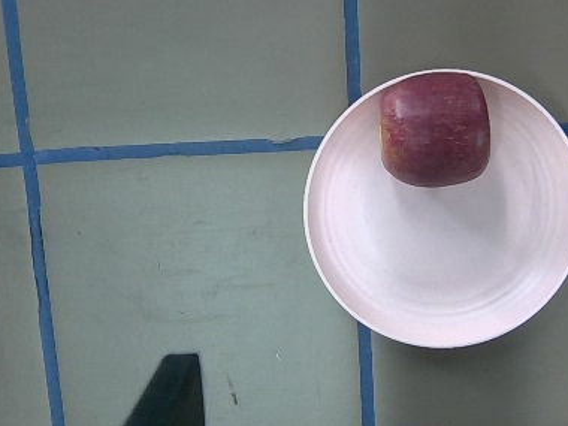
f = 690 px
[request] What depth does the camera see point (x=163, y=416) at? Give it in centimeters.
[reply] It's roughly 11.8 centimeters from the lens.
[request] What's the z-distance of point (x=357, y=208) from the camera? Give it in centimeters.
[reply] Its depth is about 49.3 centimeters.
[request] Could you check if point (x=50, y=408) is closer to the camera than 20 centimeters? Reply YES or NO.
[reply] NO.
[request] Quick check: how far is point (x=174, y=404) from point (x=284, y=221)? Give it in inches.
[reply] Somewhere around 15.3 inches.
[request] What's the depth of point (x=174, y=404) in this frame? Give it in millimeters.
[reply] Roughly 121 millimeters.
